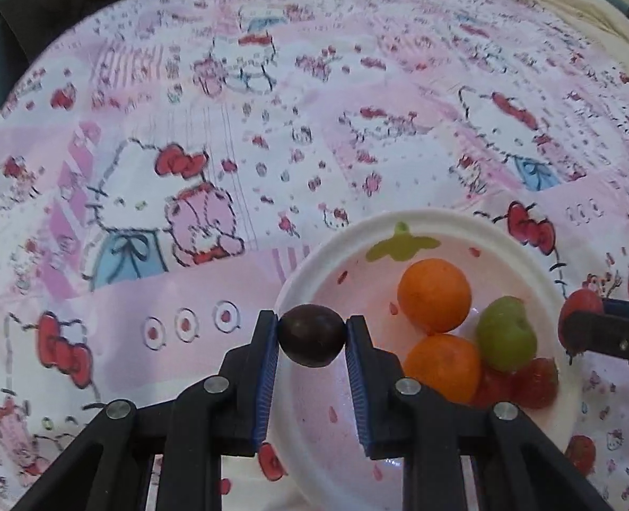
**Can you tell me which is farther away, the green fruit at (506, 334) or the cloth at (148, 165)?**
The cloth is deeper.

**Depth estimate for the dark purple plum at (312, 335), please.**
That's 11.1 cm.

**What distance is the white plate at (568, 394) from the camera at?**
14.6 cm.

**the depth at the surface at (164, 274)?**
Looks like 17.3 cm.

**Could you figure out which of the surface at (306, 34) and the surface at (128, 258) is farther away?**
It would be the surface at (306, 34).

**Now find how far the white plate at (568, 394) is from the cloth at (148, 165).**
roughly 33.5 cm

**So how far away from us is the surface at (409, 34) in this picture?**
33.7 cm.

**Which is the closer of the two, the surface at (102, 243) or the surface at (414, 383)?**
The surface at (414, 383) is closer to the camera.

